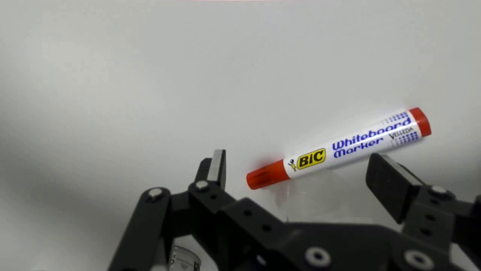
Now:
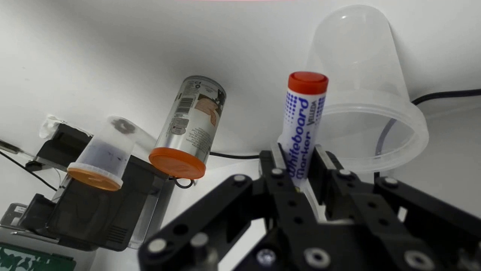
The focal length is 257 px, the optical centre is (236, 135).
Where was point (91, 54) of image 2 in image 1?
[38, 214]
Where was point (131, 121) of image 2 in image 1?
out of view
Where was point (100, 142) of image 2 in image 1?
out of view
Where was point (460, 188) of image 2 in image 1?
out of view
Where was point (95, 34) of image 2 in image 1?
[53, 198]
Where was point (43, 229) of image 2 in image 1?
out of view
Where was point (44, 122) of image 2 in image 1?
out of view
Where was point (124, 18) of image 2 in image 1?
[98, 191]
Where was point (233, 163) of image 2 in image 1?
out of view
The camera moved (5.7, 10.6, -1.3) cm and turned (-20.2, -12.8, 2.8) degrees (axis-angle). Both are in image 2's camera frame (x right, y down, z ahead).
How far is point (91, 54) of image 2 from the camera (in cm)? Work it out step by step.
In image 1: (38, 214)
Lens distortion: small
With the camera's turn undone = (38, 214) rotated by (20.2, 12.8, -2.8) degrees = (125, 124)
Parallax in y = 124 - 54 = 70 px
Pixels from centre = 124 - 135 = -11 px
Depth = (focal length * move down - pixels from centre * move ahead) / parallax = (257 * 10.6 - (-11) * (-1.3)) / 70 = (2724.2 - 14.3) / 70 = 2709.9 / 70 = 38.7 cm
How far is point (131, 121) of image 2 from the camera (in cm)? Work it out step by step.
In image 1: out of view, so can't triangulate
Depth by eye: about 55.9 cm
